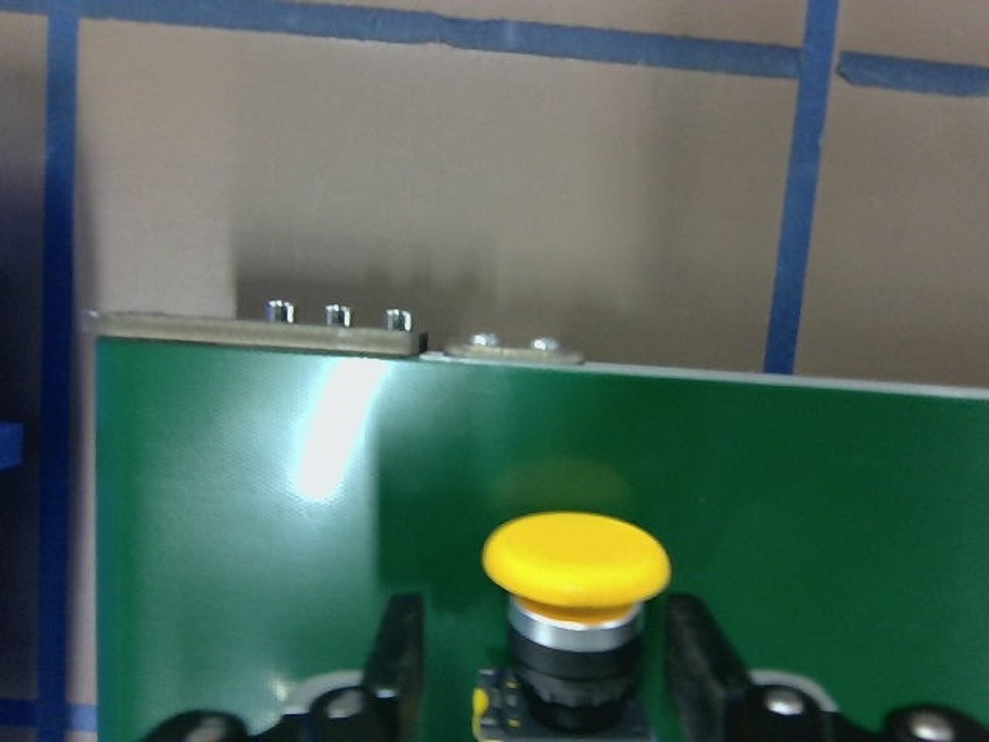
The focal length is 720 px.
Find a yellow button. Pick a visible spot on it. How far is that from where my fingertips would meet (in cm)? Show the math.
Where the fingertips would meet: pixel (554, 631), depth ~ 16.0 cm
Yellow button: pixel (578, 563), depth ~ 15.4 cm
Forward = object depth - fingertip depth = 15.4 - 16.0 = -0.6 cm
Right of the fingertips ~ 0.5 cm
Down from the fingertips ~ -1.7 cm
Straight-line distance = sqrt(forward**2 + right**2 + down**2) = sqrt((-0.6)**2 + 0.5**2 + (-1.7)**2) = 1.9 cm
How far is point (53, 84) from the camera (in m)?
0.229
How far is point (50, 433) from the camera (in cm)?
24.3
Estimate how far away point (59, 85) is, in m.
0.229
